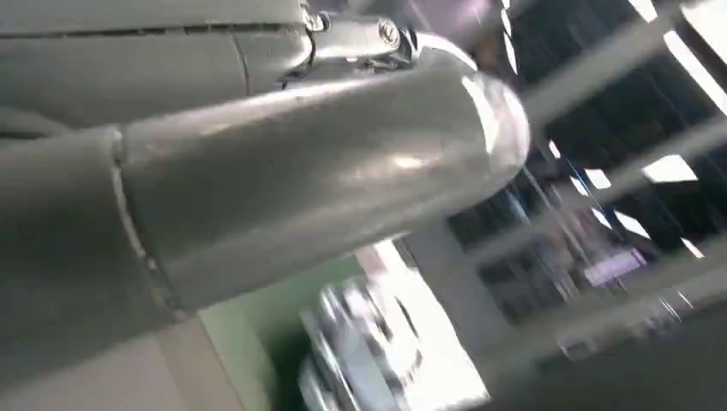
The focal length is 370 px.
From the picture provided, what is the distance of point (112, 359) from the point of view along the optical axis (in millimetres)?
284

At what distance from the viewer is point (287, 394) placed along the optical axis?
43.4 cm

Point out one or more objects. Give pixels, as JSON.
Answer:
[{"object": "grey hand cover", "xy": [256, 181]}]
